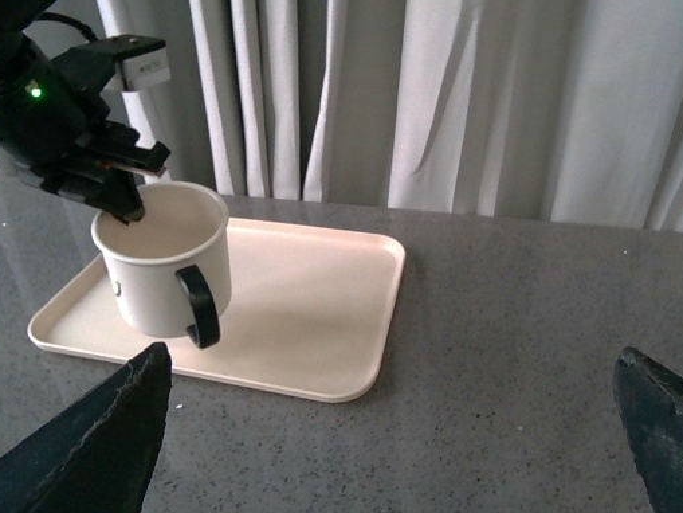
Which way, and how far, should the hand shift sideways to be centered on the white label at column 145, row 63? Roughly 14 cm to the left.
